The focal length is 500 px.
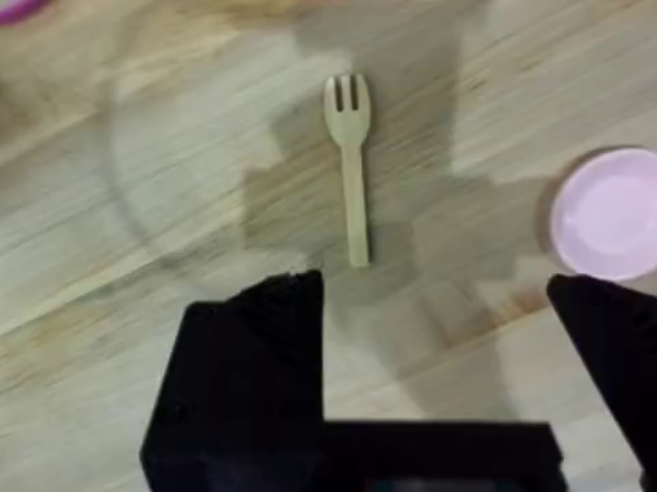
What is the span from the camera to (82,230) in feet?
1.000

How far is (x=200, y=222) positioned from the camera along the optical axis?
0.995 ft

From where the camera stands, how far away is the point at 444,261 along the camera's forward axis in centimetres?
31.0

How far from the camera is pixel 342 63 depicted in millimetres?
278

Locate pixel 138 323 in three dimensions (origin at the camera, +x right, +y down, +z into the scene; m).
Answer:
(-0.123, 0.050, 0.323)

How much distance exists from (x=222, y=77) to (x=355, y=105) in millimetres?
76

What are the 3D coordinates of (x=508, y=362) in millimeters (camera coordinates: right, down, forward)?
(119, 78, 331)

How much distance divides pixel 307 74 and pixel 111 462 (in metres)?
0.300

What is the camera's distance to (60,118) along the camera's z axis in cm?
28.6

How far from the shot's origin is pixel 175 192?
0.298 m

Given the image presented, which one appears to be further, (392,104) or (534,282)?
(534,282)

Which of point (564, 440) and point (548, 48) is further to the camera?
point (564, 440)

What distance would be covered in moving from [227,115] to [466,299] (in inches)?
7.26

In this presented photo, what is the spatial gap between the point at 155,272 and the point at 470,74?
22.1 cm

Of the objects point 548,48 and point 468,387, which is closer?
point 548,48

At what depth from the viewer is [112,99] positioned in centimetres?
28.3

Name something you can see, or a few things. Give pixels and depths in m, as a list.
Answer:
- pink plate [623,211]: 0.294 m
- fork [352,164]: 0.290 m

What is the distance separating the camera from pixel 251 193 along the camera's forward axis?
0.978ft
